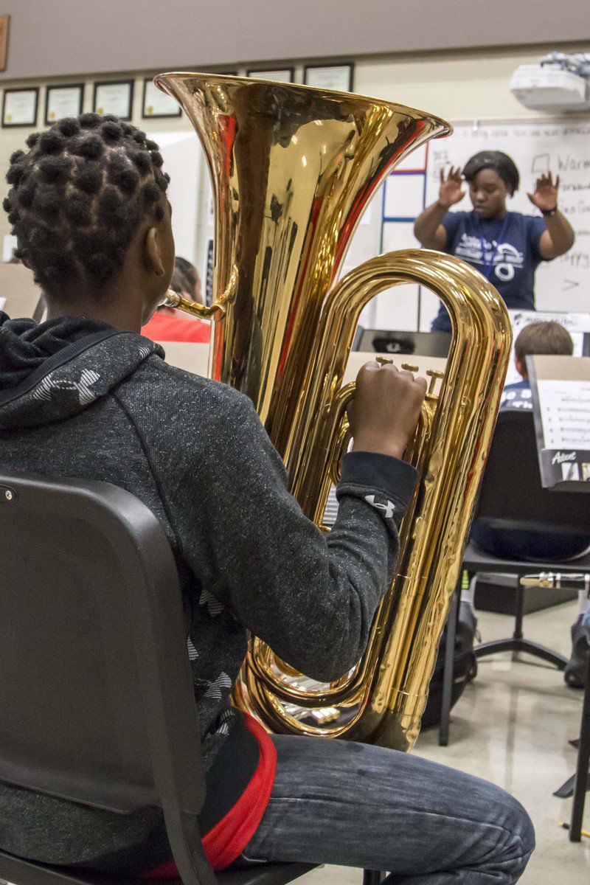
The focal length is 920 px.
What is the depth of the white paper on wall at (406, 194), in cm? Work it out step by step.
Endpoints: (404, 173), (404, 221)
Real size ≈ 25.3 cm
Size in pixels = 221 − 173 = 48 px
Depth = focal length × real size ÷ size in pixels = 920 × 25.3 ÷ 48 = 484.9 cm
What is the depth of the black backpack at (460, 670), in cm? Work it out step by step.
Endpoints: (467, 601), (436, 726)
Real size ≈ 34.1 cm
Size in pixels = √((467 − 436)² + (726 − 601)²) = 129 px
Depth = focal length × real size ÷ size in pixels = 920 × 34.1 ÷ 129 = 243.2 cm
